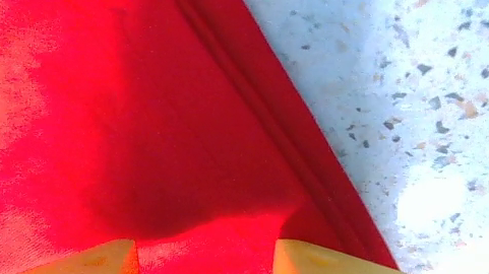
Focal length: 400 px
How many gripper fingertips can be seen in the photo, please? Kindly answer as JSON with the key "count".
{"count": 2}
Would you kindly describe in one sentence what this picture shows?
A piece of red fabric with a stitched hem lies on a pale speckled surface, with yellow gripper fingertips showing at the bottom edge.
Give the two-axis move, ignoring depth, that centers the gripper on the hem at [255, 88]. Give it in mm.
11 millimeters to the right and 38 millimeters up
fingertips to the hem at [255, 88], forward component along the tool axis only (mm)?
~13 millimeters
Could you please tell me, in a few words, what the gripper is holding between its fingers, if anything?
Nothing; it's open over red fabric.
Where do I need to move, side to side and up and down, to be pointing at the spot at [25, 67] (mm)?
44 millimeters to the left and 39 millimeters up
